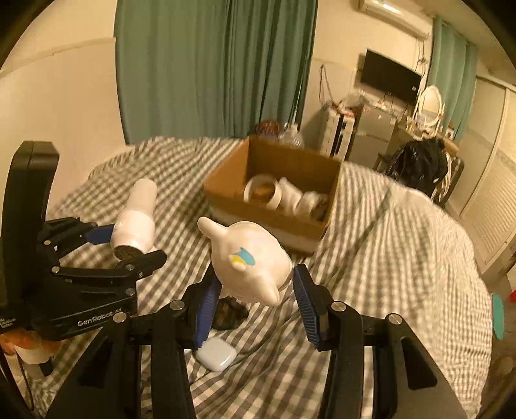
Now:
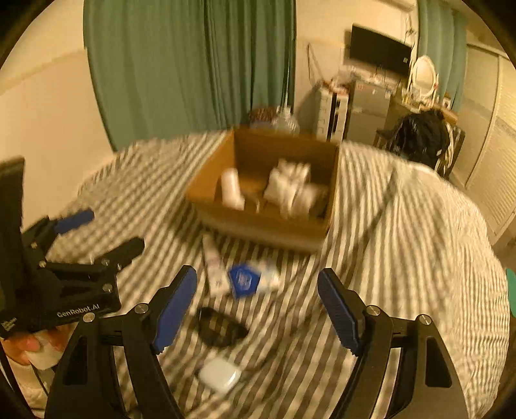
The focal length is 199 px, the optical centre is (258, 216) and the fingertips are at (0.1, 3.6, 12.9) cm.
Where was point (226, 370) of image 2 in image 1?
[223, 350]
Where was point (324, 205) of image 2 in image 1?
[323, 210]
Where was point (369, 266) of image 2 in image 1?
[357, 269]
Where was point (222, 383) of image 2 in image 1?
[218, 361]
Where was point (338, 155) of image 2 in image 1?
[339, 171]
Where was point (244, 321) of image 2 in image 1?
[243, 307]
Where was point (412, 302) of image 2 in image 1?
[394, 301]
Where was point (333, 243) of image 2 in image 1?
[327, 247]
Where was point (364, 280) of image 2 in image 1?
[352, 280]
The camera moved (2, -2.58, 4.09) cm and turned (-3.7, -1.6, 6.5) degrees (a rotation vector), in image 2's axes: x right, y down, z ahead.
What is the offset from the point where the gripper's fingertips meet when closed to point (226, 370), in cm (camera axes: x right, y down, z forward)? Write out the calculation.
In image 1: (223, 350)
Lens distortion: too large to triangulate
Depth ≈ 19.2 cm
Right of the camera ≈ -4.0 cm
Down from the camera ≈ 19.3 cm
From the fingertips = (right, down, depth) − fingertips = (-4.0, 19.3, 19.2) − (0.1, 3.6, 12.9) = (-4.1, 15.7, 6.3) cm
Between the fingers? no
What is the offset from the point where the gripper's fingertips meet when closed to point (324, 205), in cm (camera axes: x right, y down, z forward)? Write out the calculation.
In image 1: (323, 210)
Lens distortion: too large to triangulate
Depth ≈ 32.4 cm
Right of the camera ≈ 11.2 cm
Down from the camera ≈ -2.0 cm
From the fingertips = (right, down, depth) − fingertips = (11.2, -2.0, 32.4) − (0.1, 3.6, 12.9) = (11.1, -5.6, 19.5) cm
Between the fingers? no
